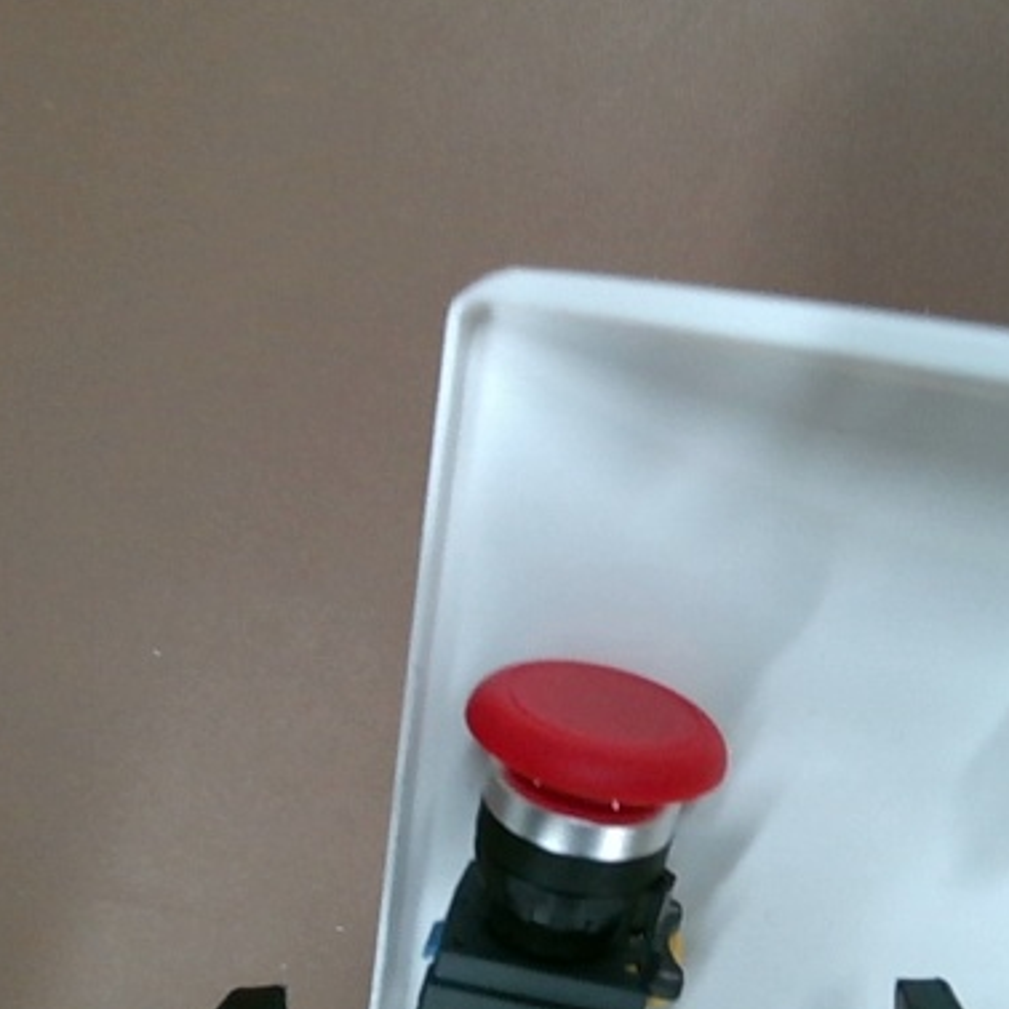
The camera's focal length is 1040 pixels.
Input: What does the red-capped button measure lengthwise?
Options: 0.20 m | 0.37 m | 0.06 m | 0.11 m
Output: 0.06 m
